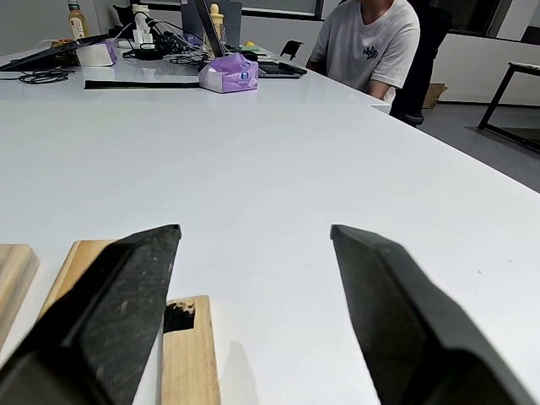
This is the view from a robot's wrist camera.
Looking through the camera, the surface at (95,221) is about 211 millimeters away.
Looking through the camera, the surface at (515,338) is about 154 millimeters away.
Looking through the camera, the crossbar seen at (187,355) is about 125 millimeters away.
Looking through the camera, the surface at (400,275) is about 61 millimeters away.
